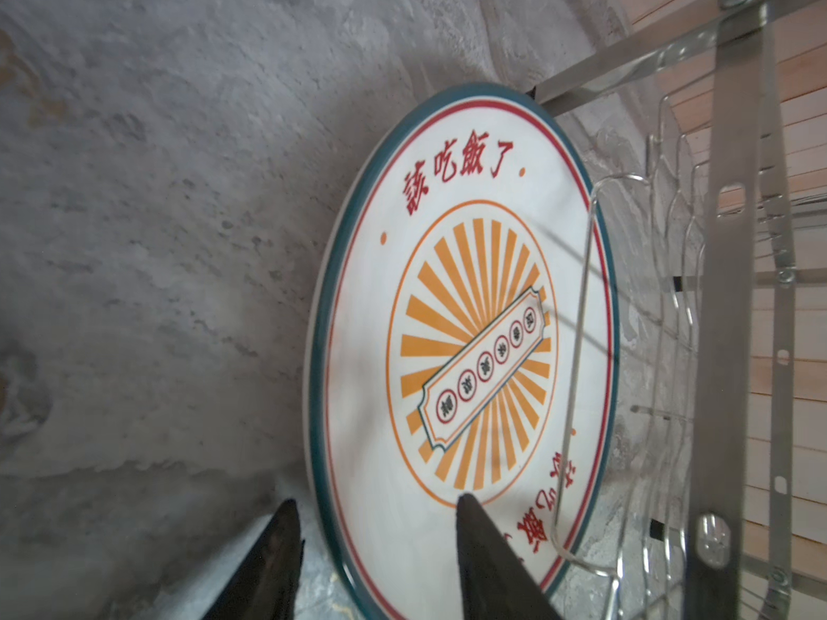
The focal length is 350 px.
Along the gripper's pointing direction, the cream plate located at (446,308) lies ahead of the fingertips by 6.8 centimetres.
The three-part move needed to put the fingertips on the dish rack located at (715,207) is 10.9 centimetres right, 6.5 centimetres up and 5.4 centimetres forward.
In the eye-in-hand camera, the up/down gap between the gripper's aim and the cream plate is 2.4 centimetres up.
I need to move sideways to line up with the cream plate, and the move is 2.7 centimetres right.
